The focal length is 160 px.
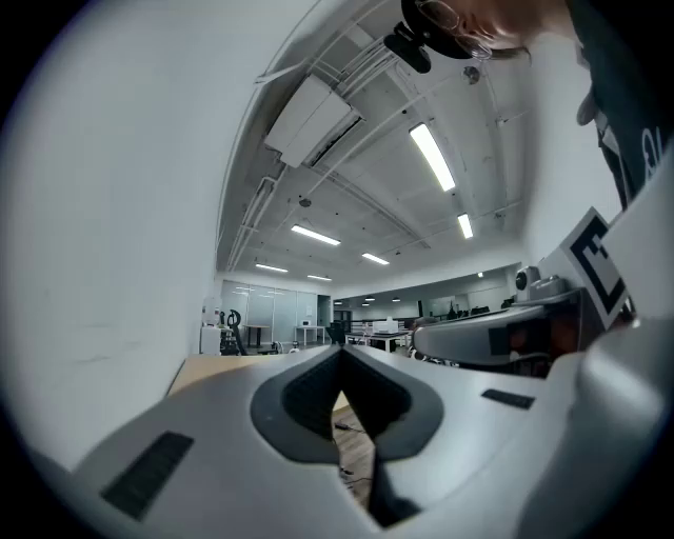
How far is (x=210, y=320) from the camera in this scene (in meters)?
1.924

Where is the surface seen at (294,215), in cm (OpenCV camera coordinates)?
(-103.4, -128.7, 353.1)

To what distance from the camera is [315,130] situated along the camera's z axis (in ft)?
4.167

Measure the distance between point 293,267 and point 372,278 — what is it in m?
2.880

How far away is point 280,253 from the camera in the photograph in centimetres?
553.9

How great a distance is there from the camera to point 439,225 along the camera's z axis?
3.797 metres

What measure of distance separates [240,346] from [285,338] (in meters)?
4.202

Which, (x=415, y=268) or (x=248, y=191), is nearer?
(x=248, y=191)

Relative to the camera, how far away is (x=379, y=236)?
4.580 metres

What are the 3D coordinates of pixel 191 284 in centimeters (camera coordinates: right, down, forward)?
(-113.1, 11.2, 95.9)

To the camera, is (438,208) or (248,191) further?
(438,208)

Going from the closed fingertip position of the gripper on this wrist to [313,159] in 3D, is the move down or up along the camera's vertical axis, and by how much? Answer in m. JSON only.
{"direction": "up", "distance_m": 1.383}

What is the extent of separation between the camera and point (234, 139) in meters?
0.759

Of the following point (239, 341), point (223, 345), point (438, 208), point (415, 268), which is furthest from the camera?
point (415, 268)

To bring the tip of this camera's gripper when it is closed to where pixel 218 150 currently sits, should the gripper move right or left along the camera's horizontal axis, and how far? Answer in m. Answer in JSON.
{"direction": "left", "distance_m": 0.628}

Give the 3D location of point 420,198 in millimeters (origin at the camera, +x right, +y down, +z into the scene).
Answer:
(1688, -1481, 2900)

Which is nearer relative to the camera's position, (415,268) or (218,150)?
(218,150)

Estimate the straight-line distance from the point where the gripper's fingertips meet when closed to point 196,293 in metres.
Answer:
1.822

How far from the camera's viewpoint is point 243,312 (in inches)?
184.67

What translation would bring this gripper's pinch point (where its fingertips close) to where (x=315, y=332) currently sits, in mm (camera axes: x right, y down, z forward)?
(-822, 2125, 5218)

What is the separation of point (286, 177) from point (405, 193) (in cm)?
225.0

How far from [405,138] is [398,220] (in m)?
1.871

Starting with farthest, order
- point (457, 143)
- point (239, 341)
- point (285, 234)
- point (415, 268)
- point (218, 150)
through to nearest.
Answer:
1. point (415, 268)
2. point (285, 234)
3. point (457, 143)
4. point (239, 341)
5. point (218, 150)

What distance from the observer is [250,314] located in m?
4.759

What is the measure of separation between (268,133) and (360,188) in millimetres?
1711

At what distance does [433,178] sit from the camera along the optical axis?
236.3cm

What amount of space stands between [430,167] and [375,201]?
1.148 metres
